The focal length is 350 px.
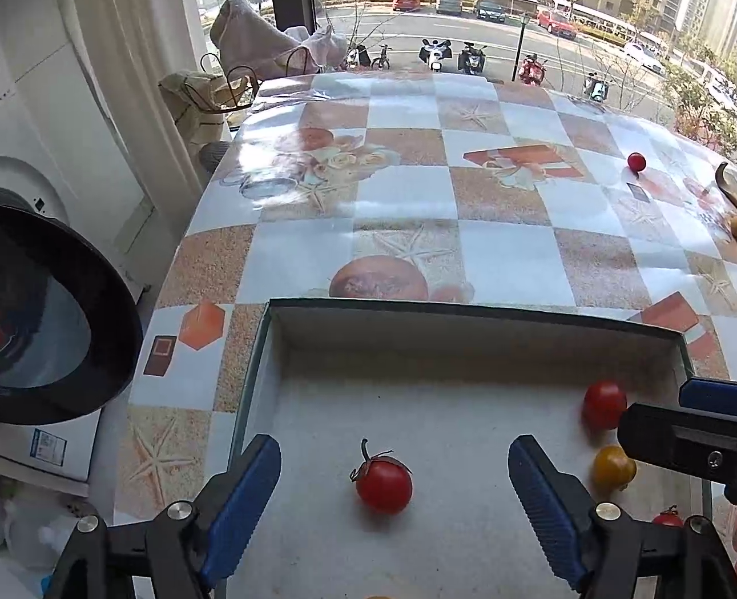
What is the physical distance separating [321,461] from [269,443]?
0.047 m

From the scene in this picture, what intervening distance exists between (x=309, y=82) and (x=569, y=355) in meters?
0.380

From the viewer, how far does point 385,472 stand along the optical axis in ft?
0.398

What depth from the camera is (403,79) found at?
1.110 feet

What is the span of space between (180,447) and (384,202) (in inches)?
7.62

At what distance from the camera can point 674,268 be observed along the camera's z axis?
194 millimetres

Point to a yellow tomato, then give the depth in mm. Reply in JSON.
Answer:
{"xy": [612, 468], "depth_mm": 112}

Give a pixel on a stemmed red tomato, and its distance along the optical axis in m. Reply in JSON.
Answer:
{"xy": [384, 487], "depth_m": 0.119}

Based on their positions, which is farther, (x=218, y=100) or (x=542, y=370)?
(x=218, y=100)

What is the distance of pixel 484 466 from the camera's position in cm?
13.5

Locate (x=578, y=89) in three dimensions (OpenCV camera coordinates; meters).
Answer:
(1.770, -1.941, 2.299)

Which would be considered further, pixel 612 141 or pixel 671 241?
pixel 612 141

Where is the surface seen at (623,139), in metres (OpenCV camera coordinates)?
(0.278, -0.194, 0.292)

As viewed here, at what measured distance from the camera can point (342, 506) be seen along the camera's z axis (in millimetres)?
131

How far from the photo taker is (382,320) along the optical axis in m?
0.153

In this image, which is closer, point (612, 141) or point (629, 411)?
point (629, 411)

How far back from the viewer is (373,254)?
0.208 meters

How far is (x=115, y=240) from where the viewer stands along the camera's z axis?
0.913 meters

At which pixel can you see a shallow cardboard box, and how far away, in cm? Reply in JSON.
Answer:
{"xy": [470, 320], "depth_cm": 14.8}

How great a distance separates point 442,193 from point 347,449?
0.178 metres
